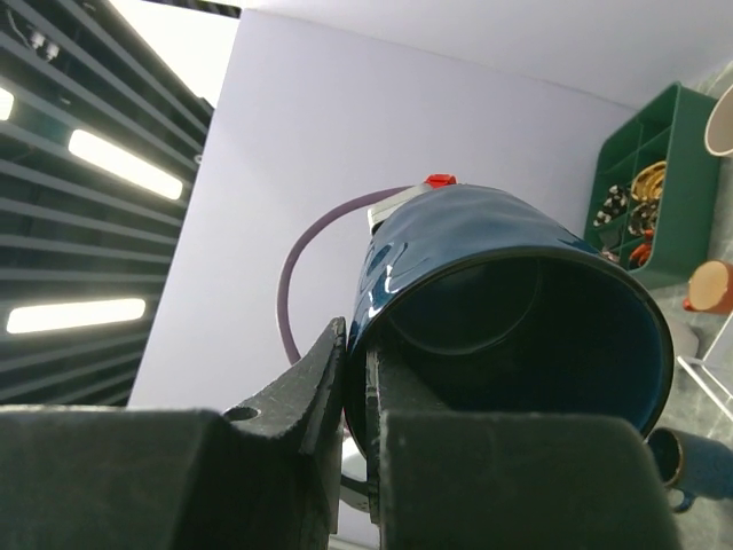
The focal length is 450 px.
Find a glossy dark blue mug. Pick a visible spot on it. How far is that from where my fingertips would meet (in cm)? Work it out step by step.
Where the fingertips would meet: pixel (359, 328), depth ≈ 14.9 cm
Glossy dark blue mug: pixel (505, 309), depth ≈ 19.3 cm
Forward = object depth - fingertip depth = 19.3 - 14.9 = 4.4 cm
Right of the fingertips ≈ 6.1 cm
Down from the fingertips ≈ -0.3 cm
Total distance = √(forward² + right² + down²) = √(4.4² + 6.1² + (-0.3)²) = 7.5 cm
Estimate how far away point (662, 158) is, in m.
0.754
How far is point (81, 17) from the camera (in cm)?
256.0
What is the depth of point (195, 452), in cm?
3.2
